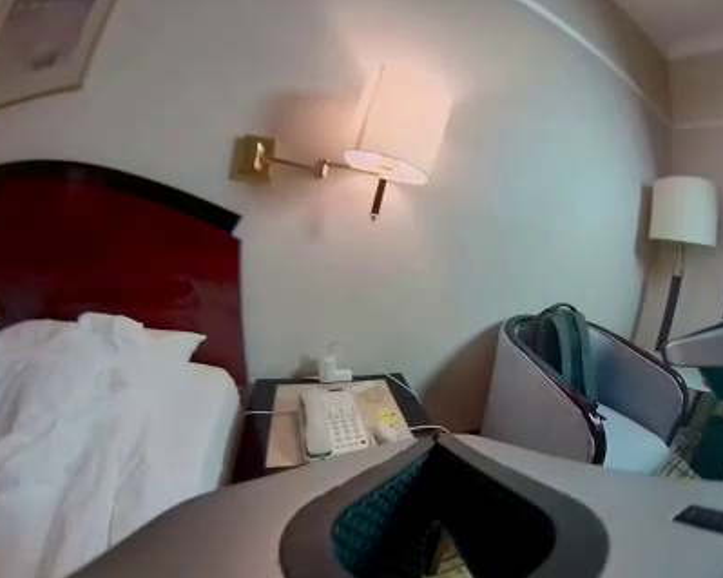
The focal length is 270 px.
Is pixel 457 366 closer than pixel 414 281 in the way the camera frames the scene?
No

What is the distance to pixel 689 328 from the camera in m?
1.00

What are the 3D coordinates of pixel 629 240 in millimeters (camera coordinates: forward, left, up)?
(1146, -1594, 324)

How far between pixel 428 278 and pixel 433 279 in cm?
2.3

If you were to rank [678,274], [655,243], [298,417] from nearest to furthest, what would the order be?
[298,417] → [678,274] → [655,243]

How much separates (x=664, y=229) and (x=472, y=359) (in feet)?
4.58

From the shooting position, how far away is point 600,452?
1.469 ft

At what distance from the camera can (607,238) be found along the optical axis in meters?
1.10

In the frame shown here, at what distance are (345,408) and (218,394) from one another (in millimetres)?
349

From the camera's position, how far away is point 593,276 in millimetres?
1134

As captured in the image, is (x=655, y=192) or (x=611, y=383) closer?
(x=611, y=383)

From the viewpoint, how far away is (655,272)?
4.063 ft

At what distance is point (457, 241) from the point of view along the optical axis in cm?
95.4

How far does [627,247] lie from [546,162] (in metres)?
0.89

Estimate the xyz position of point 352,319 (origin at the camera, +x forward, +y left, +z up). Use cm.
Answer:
(94.6, 3.2, -10.4)

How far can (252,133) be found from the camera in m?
0.77

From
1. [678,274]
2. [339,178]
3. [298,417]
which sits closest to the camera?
[298,417]

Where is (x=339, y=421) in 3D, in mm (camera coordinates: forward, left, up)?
(653, 64, -325)

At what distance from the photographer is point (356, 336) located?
37.80 inches

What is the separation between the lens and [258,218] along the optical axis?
827 mm

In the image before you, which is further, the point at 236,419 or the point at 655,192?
the point at 655,192

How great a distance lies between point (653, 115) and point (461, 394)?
7.318 feet

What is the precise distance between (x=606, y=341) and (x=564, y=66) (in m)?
1.36
